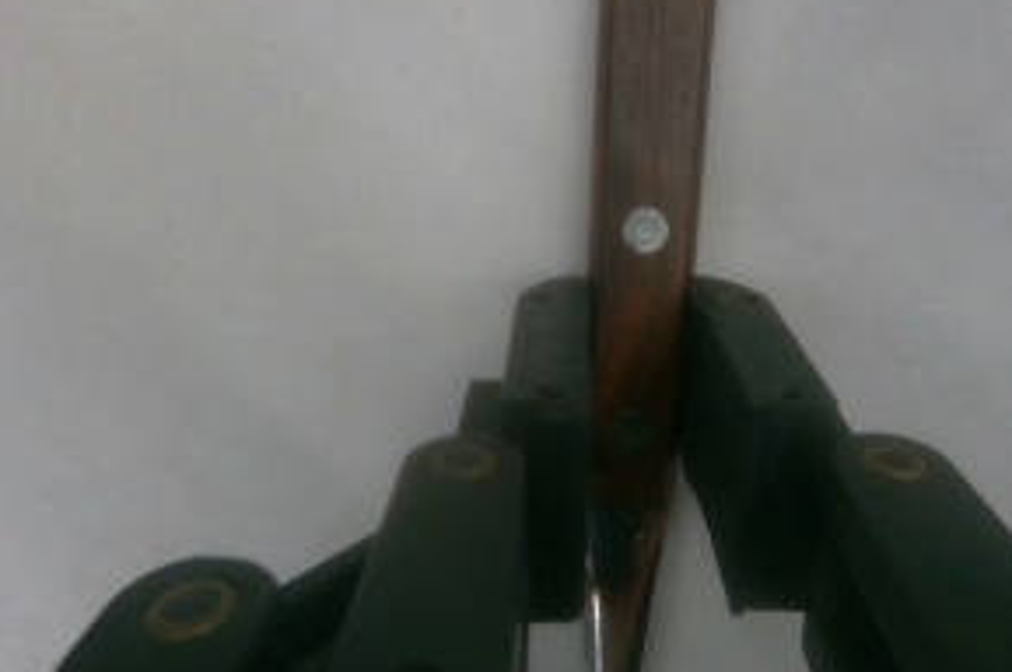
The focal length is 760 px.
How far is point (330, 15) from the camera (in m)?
0.108
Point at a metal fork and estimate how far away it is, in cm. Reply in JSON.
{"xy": [653, 201], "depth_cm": 8.6}
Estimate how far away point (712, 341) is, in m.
0.082
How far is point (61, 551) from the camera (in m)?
0.113
